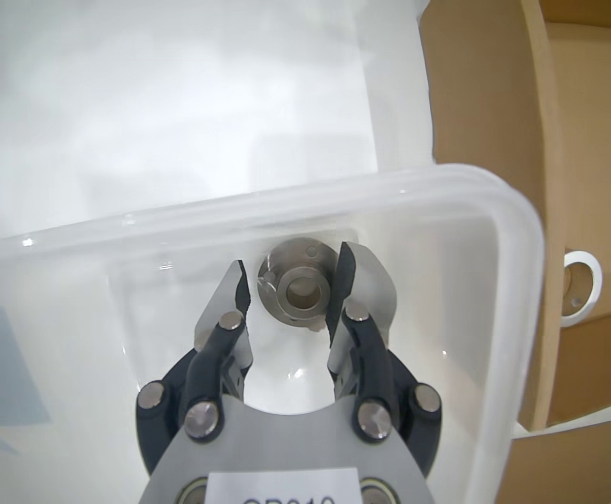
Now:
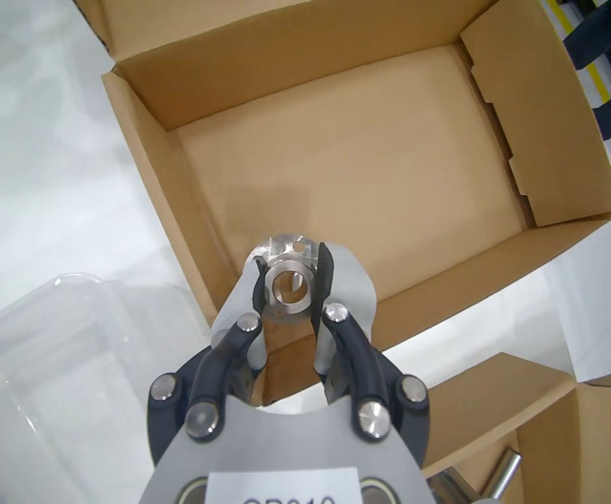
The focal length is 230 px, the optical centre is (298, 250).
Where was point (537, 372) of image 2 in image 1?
out of view
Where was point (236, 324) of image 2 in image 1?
on the gripper
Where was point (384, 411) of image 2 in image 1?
on the gripper
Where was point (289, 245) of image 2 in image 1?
moved
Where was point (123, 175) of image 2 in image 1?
[325, 49]
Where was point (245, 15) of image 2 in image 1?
out of view
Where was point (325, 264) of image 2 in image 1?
on the gripper
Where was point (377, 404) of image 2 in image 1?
on the gripper
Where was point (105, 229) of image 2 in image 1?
[277, 117]
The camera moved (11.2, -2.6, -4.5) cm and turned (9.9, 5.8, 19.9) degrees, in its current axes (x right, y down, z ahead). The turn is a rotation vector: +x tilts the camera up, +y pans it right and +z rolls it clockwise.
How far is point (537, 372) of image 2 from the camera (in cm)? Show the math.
In image 1: out of view, so can't triangulate
Estimated depth ≈ 17.5 cm
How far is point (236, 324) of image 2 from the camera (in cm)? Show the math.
In image 1: it moves with the camera, so can't triangulate
Estimated depth ≈ 8.1 cm
